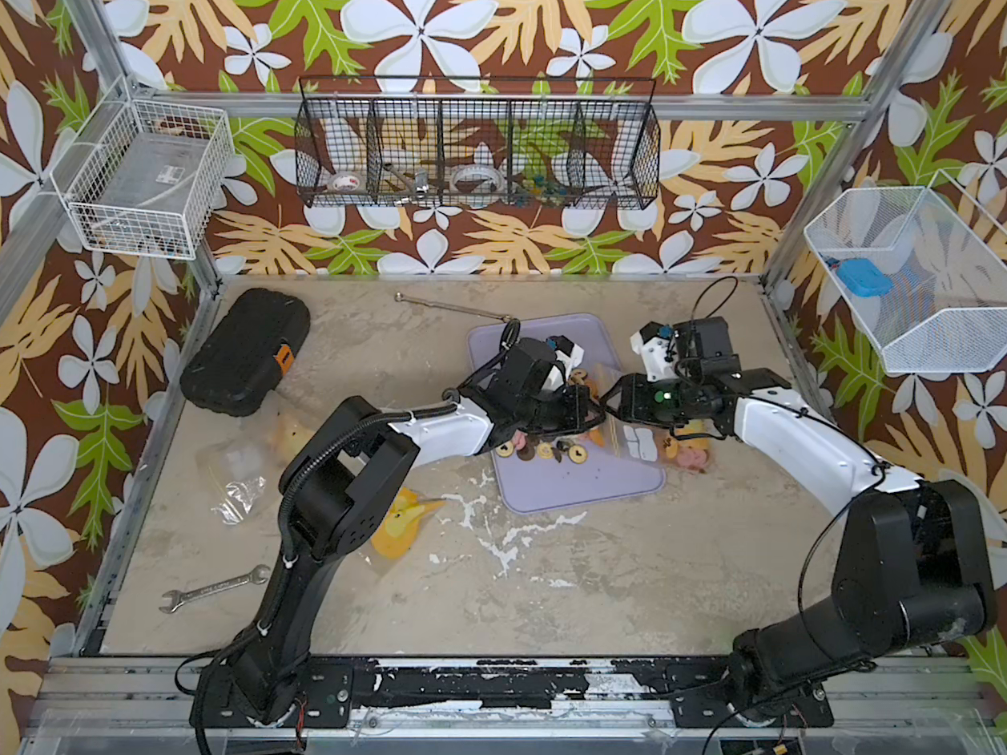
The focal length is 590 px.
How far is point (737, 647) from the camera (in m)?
0.70
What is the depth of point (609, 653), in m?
0.80
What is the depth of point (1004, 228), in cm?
72.0
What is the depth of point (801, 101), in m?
0.96
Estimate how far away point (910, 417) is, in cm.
88.1
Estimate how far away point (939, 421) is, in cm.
82.7
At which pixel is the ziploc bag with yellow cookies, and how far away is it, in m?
(227, 465), 0.935 m
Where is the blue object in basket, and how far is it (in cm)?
(861, 276), 86.5 cm
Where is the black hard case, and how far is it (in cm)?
(252, 345), 103.8 cm
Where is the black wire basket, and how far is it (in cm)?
(561, 143), 98.8 cm
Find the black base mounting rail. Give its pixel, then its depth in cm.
(699, 692), 75.5 cm
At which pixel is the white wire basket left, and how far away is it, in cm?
(143, 178), 87.0 cm
